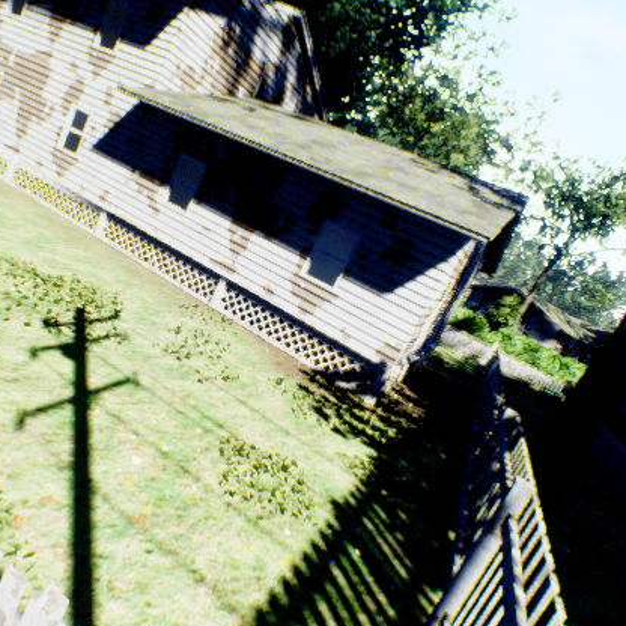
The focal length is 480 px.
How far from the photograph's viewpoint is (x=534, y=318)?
53953 mm

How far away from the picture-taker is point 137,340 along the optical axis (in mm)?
8739

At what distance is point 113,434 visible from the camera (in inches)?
224

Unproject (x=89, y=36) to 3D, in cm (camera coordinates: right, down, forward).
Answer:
(-743, -918, 1491)

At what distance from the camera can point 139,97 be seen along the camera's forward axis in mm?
12722

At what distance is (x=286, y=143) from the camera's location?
40.5 ft

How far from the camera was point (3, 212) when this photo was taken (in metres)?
12.5

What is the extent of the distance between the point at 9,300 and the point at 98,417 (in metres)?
3.43

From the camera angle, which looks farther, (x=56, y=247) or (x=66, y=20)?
(x=66, y=20)

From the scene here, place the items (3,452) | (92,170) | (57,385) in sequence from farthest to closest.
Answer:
(92,170) → (57,385) → (3,452)

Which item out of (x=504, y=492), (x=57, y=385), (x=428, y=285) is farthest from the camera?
(x=428, y=285)

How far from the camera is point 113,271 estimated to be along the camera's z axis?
40.3ft

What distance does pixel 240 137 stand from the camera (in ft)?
38.3

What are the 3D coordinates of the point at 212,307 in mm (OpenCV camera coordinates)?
(-2890, -164, 13391)

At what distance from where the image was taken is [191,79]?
598 inches

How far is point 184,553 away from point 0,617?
102 inches

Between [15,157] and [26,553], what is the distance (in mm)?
16671

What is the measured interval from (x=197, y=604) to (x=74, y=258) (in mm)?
10003

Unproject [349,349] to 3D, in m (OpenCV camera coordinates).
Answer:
(0.84, 0.89, 12.17)

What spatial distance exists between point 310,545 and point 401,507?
2.44 m

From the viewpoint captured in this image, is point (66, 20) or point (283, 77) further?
point (283, 77)

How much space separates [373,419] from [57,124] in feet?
46.2

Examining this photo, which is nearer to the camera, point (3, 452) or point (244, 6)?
point (3, 452)
